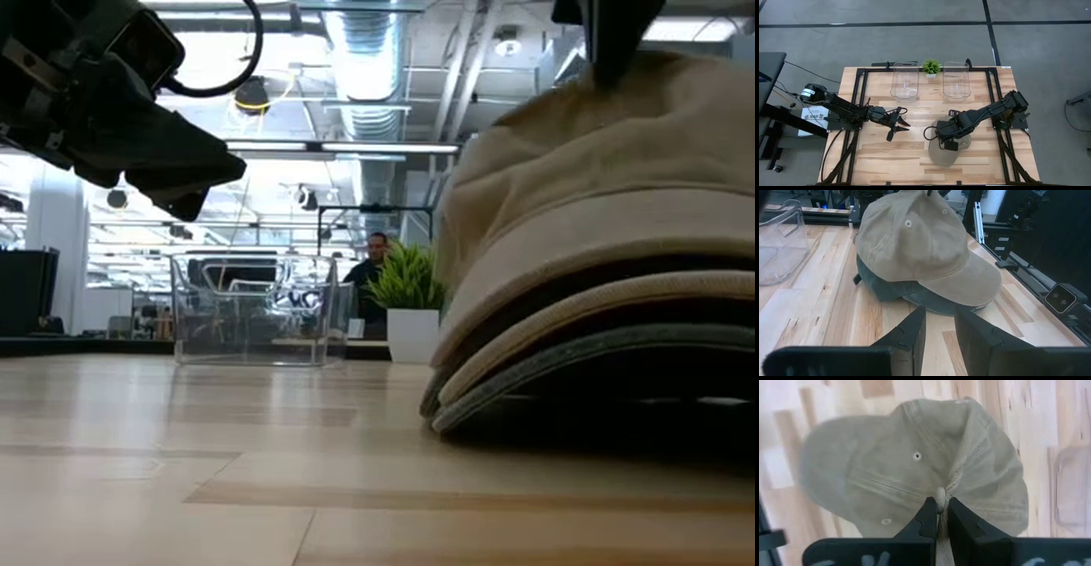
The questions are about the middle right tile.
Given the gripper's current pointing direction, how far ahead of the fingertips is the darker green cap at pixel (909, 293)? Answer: Roughly 15.3 centimeters ahead of the tips.
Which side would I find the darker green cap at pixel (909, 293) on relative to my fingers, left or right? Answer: Left, that's it.
